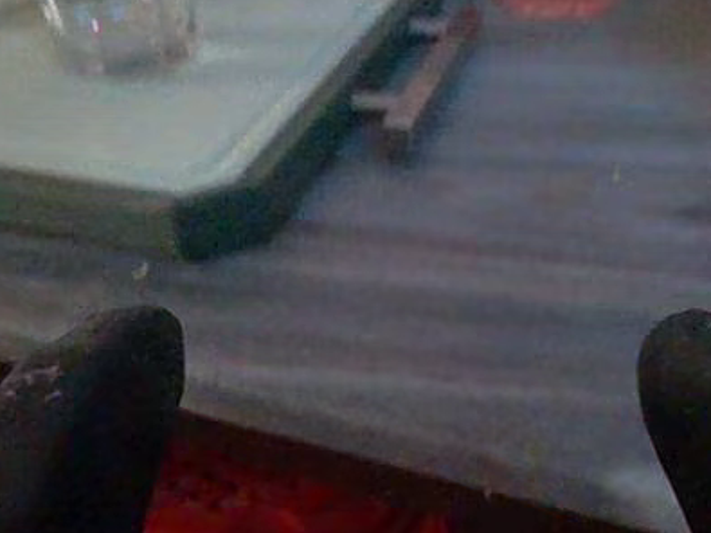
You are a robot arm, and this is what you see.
What's the z-distance of the point at (8, 141) from the camera? No need to be exact.
Answer: 0.25 m
What's the z-distance of the point at (150, 159) from the camera? No need to be exact.
Answer: 0.24 m
What's the z-distance of the point at (476, 72) from the camera? No need to be exact.
Answer: 0.33 m
What's the z-distance of the point at (126, 216) from the camera? No need to be exact.
Answer: 0.22 m
What's the z-distance of the point at (292, 406) from the camera? No need to be exact.
Answer: 0.18 m
What's the z-distance of the point at (299, 38) from the camera? No need to be exact.
Answer: 0.32 m
What's the distance to the point at (274, 47) from the camera position? No need to be exact.
Answer: 0.31 m
What is the direct line distance between the point at (476, 72) and the point at (299, 38)? No need to be exact.
Answer: 0.08 m
